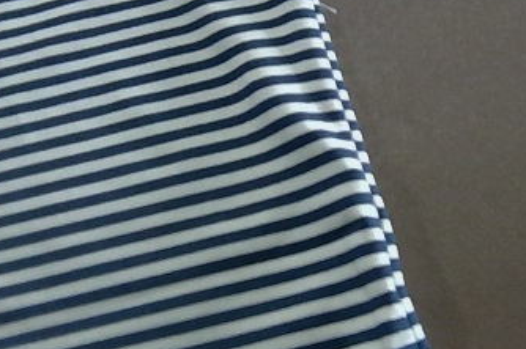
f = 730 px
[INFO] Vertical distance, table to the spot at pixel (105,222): 0.0 cm
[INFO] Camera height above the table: 18.4 cm
